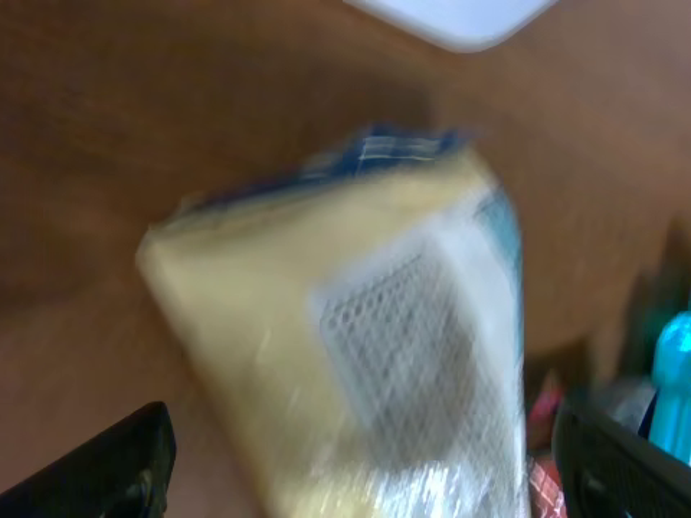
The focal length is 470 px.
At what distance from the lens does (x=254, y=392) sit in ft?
0.287

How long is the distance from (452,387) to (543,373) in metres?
0.129

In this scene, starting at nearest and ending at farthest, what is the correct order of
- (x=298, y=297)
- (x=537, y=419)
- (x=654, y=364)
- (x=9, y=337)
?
(x=298, y=297)
(x=9, y=337)
(x=537, y=419)
(x=654, y=364)

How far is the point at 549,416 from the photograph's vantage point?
20.1 centimetres

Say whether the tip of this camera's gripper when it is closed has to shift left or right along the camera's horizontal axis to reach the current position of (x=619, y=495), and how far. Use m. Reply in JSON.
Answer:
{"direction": "right", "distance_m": 0.040}

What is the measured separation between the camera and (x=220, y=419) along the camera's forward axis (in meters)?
0.144

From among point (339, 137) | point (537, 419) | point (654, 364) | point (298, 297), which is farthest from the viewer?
point (654, 364)

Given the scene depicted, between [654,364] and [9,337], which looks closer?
[9,337]

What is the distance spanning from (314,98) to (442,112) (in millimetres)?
57

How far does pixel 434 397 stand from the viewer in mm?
102

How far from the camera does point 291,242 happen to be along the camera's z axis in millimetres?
91

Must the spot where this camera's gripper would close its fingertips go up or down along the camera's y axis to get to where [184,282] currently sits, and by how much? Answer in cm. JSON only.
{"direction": "up", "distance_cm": 3.0}

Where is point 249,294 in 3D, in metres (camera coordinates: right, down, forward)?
(-0.017, 0.006, 0.086)

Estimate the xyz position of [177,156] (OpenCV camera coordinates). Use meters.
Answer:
(-0.050, -0.031, 0.141)

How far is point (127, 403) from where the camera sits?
132mm

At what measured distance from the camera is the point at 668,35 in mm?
280

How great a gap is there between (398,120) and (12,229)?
12.9 centimetres

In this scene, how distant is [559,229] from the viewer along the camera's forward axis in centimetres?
22.1

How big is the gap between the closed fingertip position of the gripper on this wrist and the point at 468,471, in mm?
32

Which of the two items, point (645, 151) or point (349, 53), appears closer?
point (349, 53)

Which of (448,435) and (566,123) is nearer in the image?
(448,435)

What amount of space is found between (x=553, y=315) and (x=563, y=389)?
0.117 feet

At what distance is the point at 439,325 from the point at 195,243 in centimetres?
5.5

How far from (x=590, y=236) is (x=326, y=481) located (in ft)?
0.656

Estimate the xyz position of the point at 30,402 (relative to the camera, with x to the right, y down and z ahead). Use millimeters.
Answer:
(-80, 37, 122)

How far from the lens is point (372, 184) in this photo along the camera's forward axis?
0.109 metres

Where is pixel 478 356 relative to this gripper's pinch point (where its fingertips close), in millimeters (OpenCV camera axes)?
(29, -11, 16)
